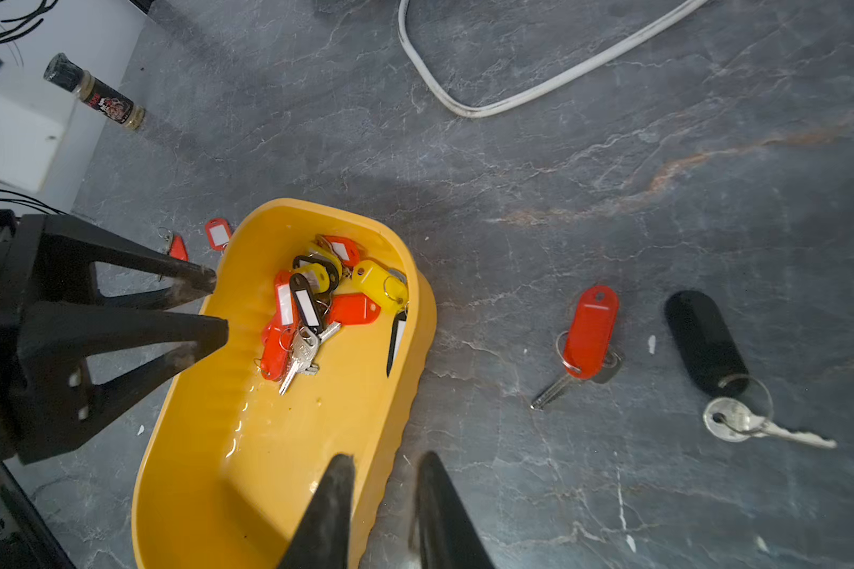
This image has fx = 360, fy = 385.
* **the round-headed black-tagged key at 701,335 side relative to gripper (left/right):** right
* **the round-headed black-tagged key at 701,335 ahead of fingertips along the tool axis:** 0.08 m
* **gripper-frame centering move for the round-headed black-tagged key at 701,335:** right by 0.15 m, down by 0.02 m
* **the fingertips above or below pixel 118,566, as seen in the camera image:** above
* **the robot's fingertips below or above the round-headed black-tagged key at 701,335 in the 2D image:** below
